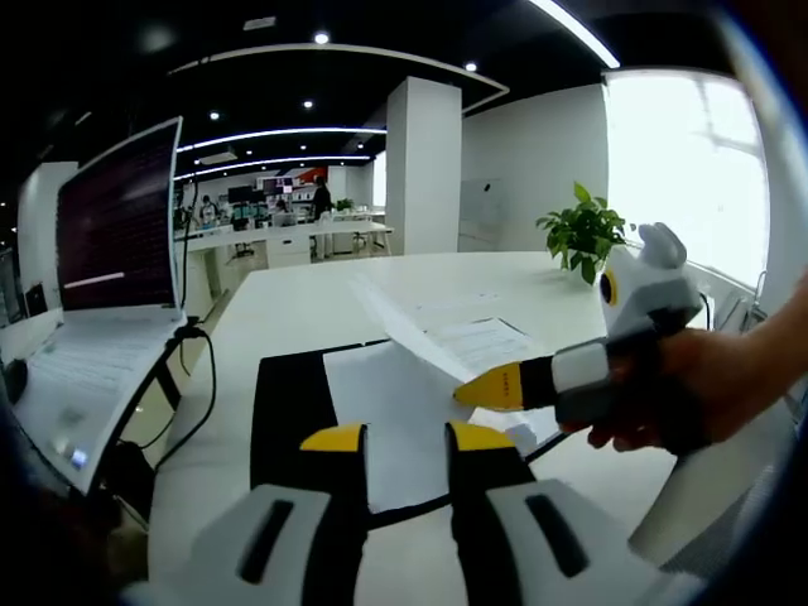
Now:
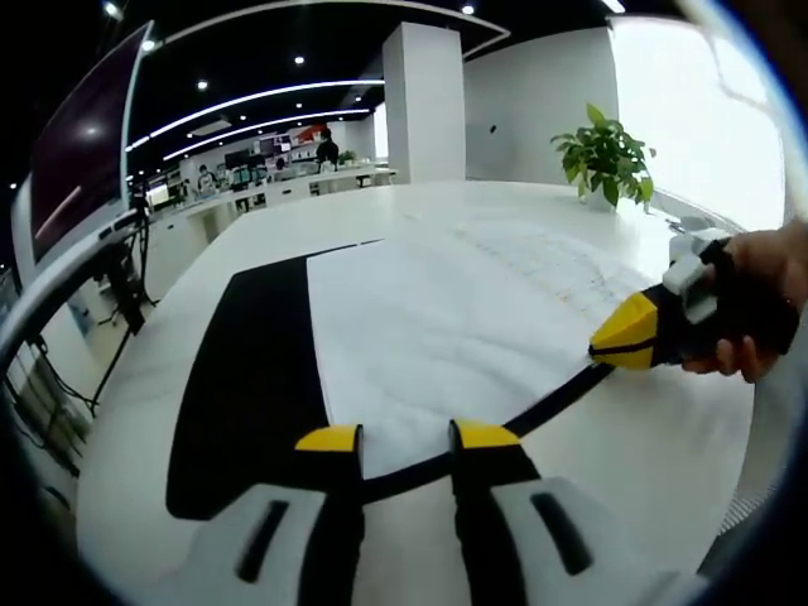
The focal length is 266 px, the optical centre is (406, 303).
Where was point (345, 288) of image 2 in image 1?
[357, 392]
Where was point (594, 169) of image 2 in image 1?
[574, 249]
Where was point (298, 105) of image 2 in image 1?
[302, 147]
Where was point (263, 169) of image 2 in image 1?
[263, 206]
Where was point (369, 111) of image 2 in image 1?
[369, 158]
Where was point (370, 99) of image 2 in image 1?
[372, 146]
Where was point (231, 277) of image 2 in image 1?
[260, 362]
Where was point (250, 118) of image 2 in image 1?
[256, 153]
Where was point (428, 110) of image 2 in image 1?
[426, 168]
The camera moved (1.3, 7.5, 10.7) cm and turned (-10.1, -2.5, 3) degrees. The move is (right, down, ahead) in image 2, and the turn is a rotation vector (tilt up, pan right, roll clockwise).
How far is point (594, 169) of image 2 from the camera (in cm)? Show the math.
Same point in image 1: (574, 249)
Lens distortion: too large to triangulate
Estimated depth ≈ 63.0 cm
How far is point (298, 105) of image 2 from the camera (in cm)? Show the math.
Same point in image 1: (302, 147)
Lens distortion: too large to triangulate
Estimated depth ≈ 460.2 cm
